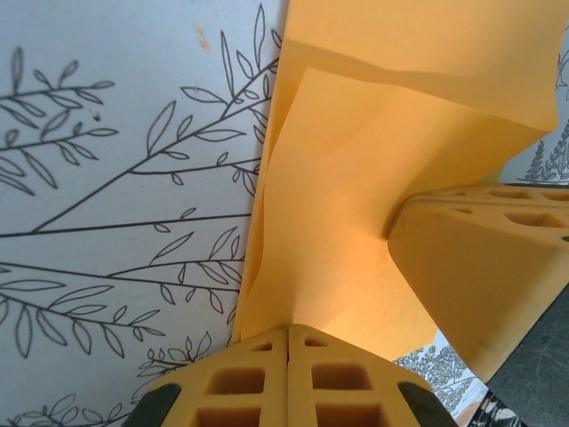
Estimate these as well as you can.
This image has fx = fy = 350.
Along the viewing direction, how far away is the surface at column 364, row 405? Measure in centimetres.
Approximately 5.8 cm.
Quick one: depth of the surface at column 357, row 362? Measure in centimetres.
Approximately 7.1 cm.
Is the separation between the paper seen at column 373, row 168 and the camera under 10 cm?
Yes.
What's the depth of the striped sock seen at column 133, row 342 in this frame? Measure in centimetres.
Not in view.
